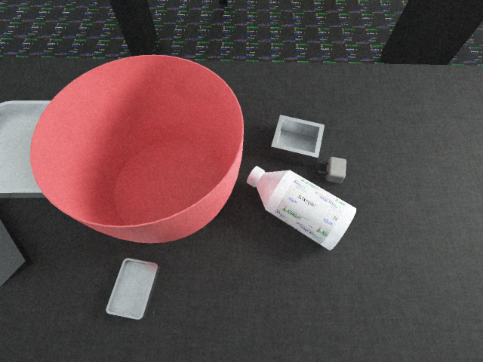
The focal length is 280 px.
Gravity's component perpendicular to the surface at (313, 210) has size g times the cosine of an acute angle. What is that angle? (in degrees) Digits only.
22
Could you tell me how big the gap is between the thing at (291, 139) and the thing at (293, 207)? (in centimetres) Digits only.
3.9
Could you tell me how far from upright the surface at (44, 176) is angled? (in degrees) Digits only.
1
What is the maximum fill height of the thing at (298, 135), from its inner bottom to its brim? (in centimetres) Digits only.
2.9
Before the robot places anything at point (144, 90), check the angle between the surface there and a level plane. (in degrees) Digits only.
84
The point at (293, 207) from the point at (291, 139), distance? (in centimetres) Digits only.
15.9
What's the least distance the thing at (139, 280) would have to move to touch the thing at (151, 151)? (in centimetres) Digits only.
2.9
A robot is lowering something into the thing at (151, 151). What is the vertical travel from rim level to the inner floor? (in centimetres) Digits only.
15.3
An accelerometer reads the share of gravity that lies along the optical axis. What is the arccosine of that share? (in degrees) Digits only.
27
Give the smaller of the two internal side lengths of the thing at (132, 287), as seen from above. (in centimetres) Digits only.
4.4
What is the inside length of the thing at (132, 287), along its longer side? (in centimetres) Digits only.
6.6
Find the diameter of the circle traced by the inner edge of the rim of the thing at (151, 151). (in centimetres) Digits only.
23.2
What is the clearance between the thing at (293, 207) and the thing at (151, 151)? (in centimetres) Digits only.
2.2
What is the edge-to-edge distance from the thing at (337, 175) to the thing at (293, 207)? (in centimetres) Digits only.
4.1
